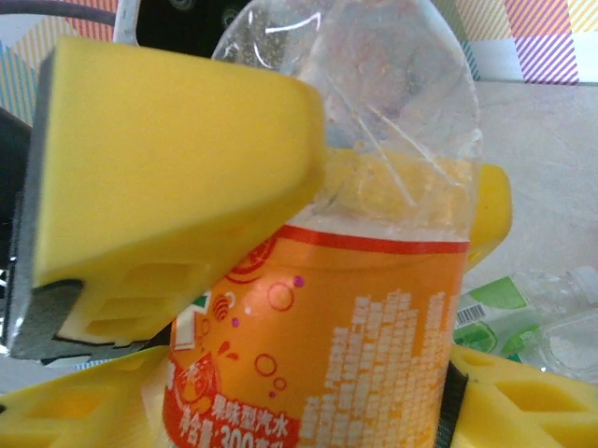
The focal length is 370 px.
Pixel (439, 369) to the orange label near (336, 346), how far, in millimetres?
25mm

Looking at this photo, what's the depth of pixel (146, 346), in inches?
3.6in

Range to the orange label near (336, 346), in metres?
0.053m

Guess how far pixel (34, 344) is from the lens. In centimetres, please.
6.1cm

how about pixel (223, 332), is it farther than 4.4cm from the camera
Yes

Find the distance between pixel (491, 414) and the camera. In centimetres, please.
6.0cm

